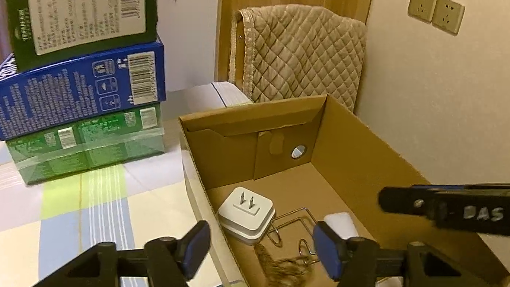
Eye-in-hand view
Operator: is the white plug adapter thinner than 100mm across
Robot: Yes.
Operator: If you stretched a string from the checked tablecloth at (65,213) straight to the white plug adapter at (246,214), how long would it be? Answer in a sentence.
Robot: The actual distance between the checked tablecloth and the white plug adapter is close to 263mm.
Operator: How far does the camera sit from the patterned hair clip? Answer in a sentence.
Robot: Measured from the camera, the patterned hair clip is 309mm away.
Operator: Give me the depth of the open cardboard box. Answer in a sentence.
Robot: The estimated depth of the open cardboard box from the camera is 340mm.
